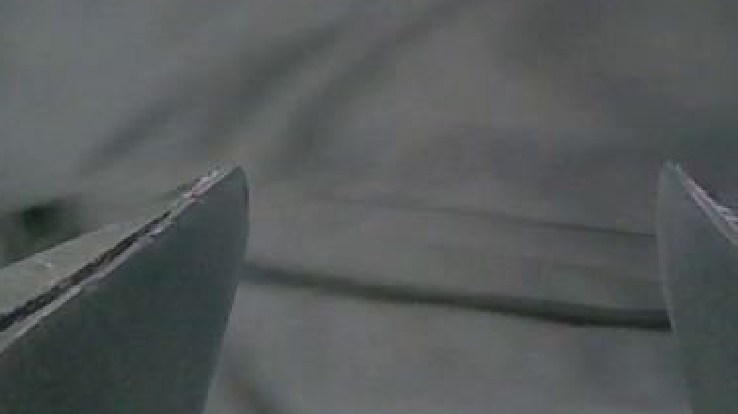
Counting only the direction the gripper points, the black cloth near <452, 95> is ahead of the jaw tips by 70mm.
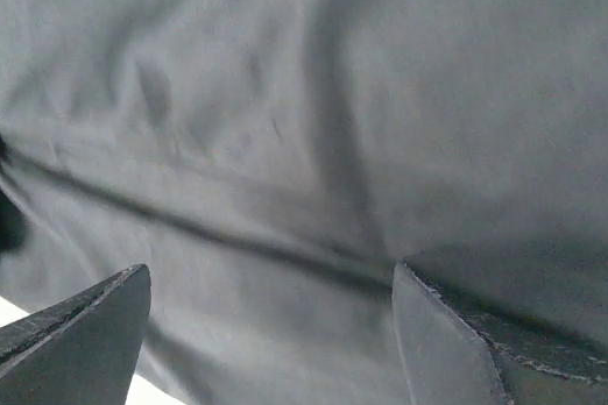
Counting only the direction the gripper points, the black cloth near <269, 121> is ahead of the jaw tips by 45mm.
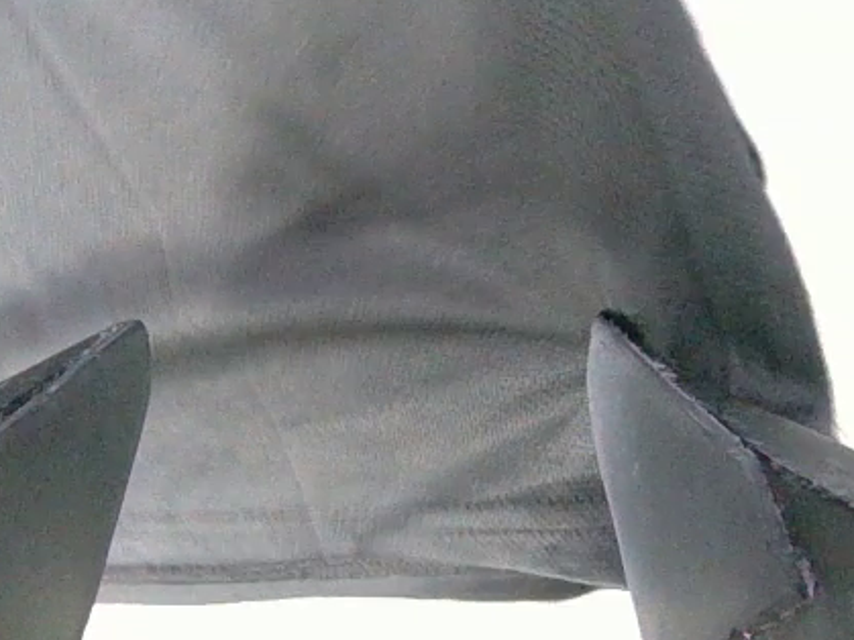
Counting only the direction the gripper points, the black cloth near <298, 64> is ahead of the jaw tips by 31mm.
